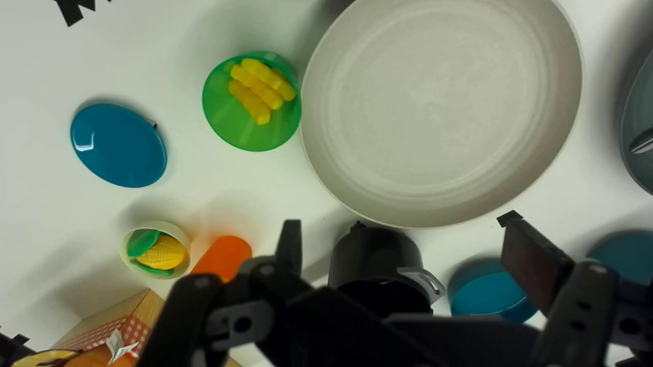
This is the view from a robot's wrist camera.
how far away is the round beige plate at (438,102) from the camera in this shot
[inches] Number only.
14.2
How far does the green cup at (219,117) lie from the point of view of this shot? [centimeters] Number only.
31.3
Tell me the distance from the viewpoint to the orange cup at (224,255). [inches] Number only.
16.8
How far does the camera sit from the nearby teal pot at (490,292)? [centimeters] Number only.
49.4
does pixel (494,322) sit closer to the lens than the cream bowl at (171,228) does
Yes
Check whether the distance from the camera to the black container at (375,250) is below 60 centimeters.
Yes
